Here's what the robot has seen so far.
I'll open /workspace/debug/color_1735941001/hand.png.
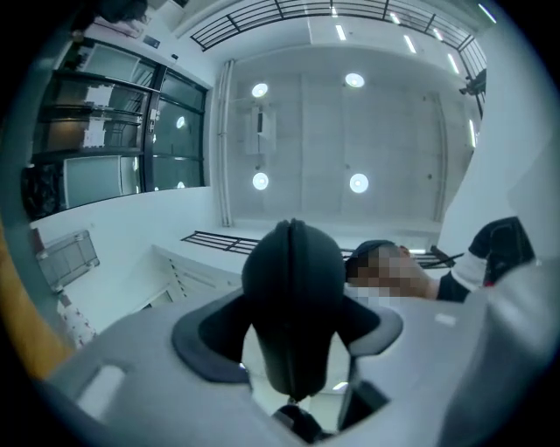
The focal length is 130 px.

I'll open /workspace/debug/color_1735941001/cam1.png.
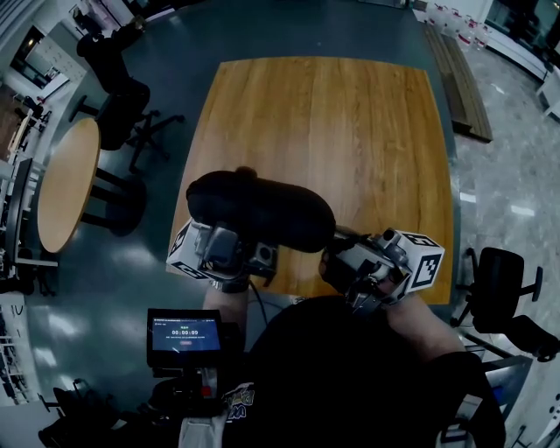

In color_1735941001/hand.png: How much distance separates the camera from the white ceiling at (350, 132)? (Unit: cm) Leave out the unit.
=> 329
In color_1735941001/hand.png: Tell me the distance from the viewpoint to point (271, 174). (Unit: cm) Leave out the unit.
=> 408
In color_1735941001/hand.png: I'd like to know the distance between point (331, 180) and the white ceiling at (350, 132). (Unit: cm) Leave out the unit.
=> 161
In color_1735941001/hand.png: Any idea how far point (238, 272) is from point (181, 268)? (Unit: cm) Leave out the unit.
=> 166
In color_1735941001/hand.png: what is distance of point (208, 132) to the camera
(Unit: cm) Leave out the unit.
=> 293
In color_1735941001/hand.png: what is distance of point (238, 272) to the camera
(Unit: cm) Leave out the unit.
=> 144
